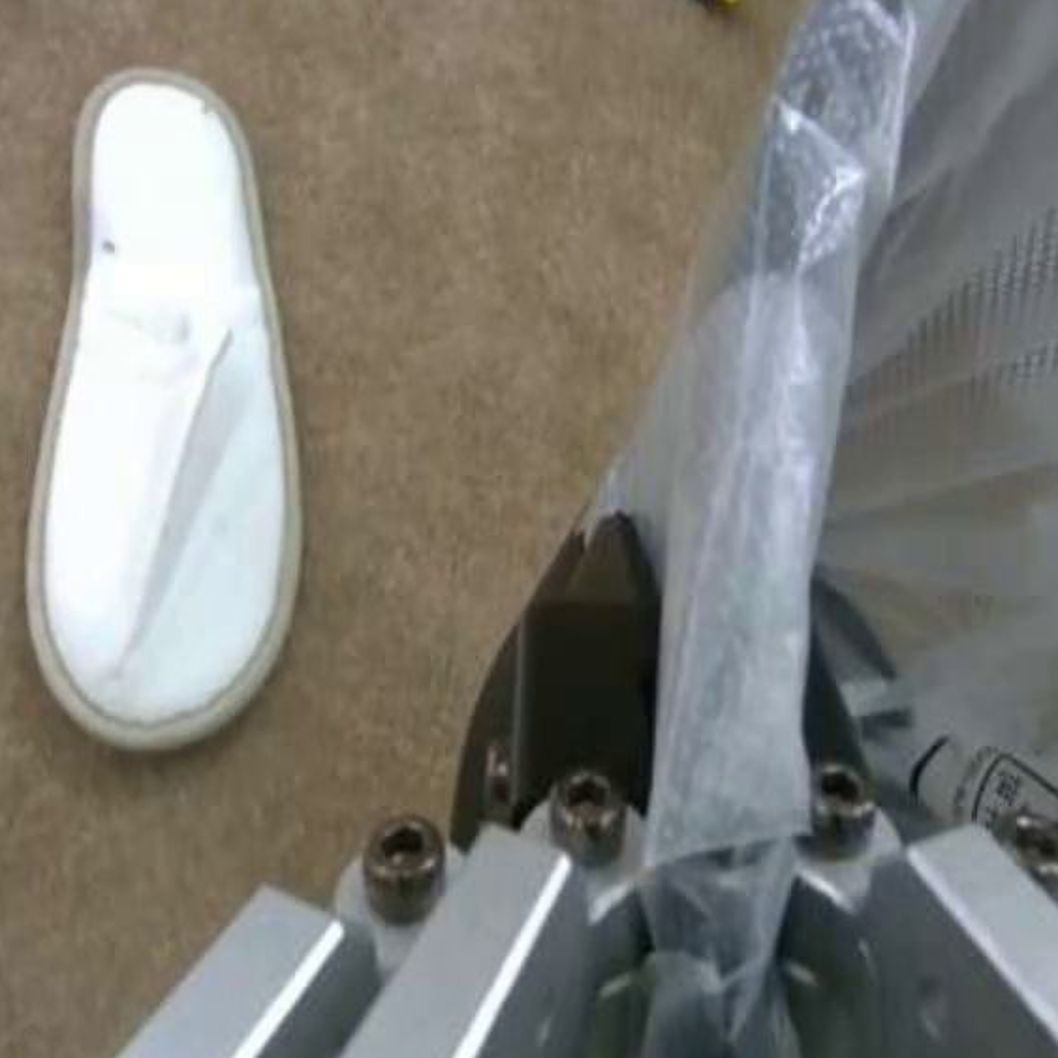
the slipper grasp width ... 10.3 cm
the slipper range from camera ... 39.1 cm
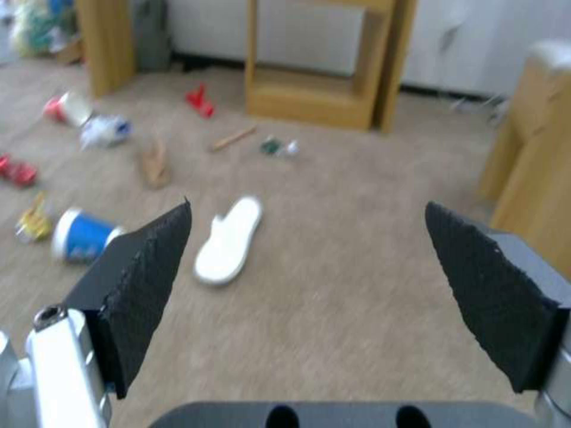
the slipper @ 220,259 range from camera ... 66.5 cm
